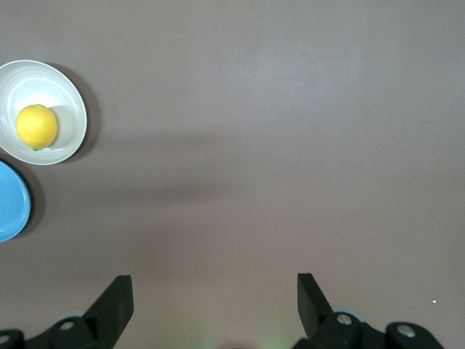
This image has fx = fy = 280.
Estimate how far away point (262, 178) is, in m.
0.591
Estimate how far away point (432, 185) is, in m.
0.593
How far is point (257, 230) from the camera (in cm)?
62.0
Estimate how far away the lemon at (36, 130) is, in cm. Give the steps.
Real size ≈ 8.2 cm
Opposite edges: (33, 104), (39, 148)
Size in pixels = √((39 - 33)² + (148 - 104)²) = 44 px
Distance from the camera = focal length × real size / size in pixels = 280 × 8.2 / 44 = 52.2 cm
